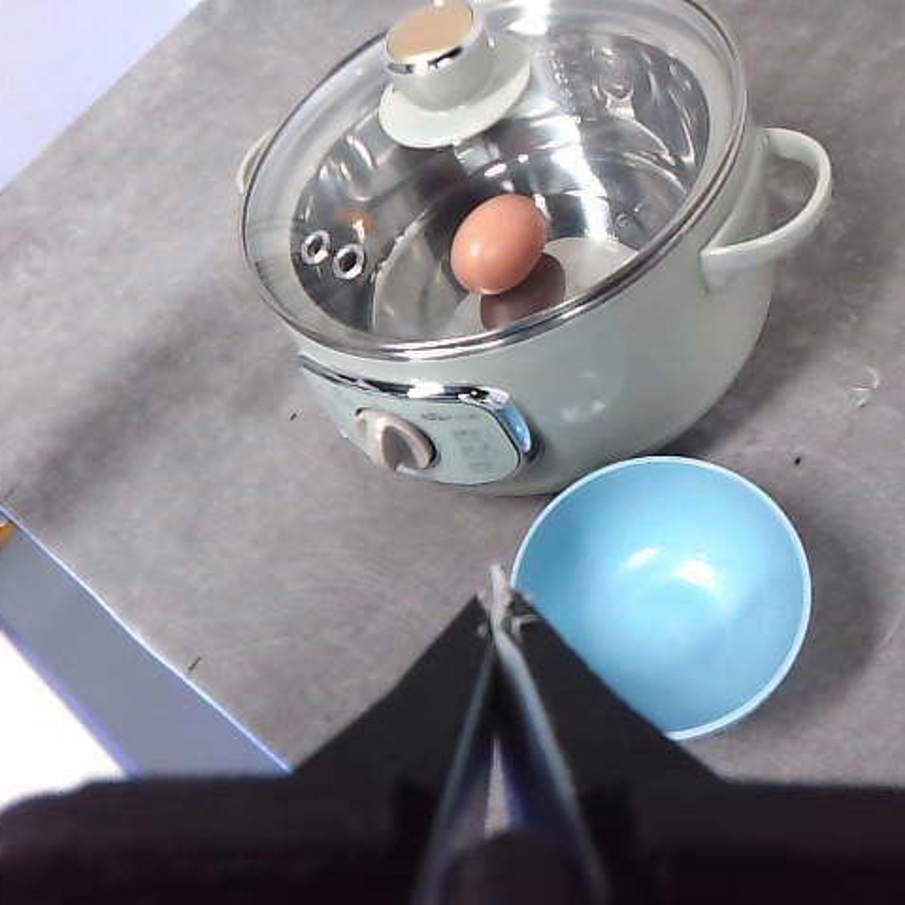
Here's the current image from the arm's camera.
<question>Which way is the bowl at <662, 589> from the fingertips, left or right, and how far?</question>
<answer>Right 7.6 cm</answer>
<question>What is the forward (approach-axis) distance from the jaw tips to the bowl at <662, 589>?</question>
<answer>22.5 cm</answer>
